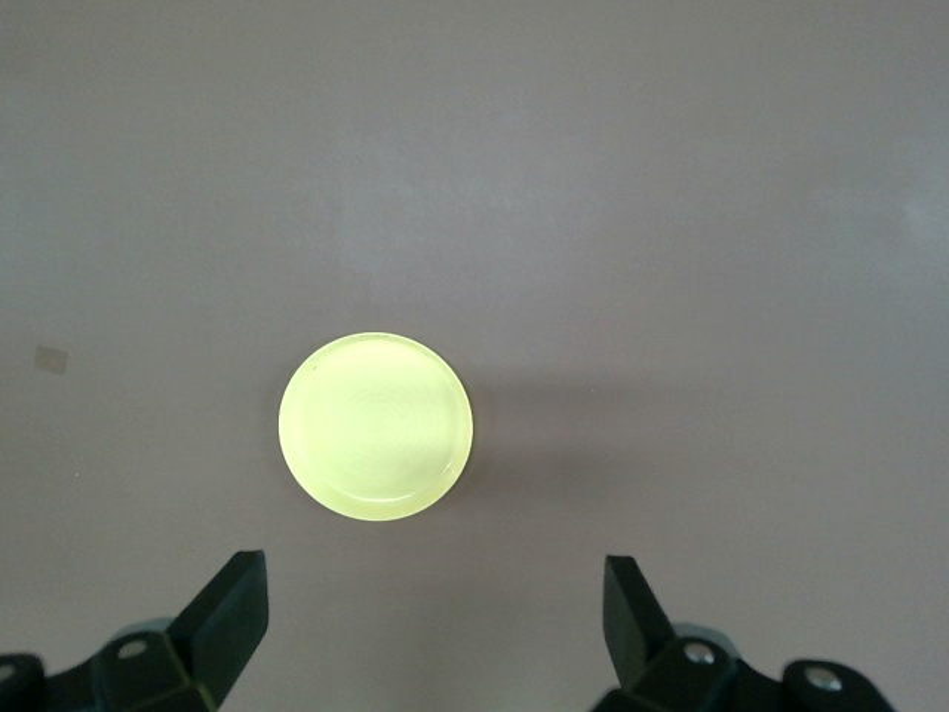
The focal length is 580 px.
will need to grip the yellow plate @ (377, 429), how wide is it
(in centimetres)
19 centimetres

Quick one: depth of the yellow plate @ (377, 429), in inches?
22 inches

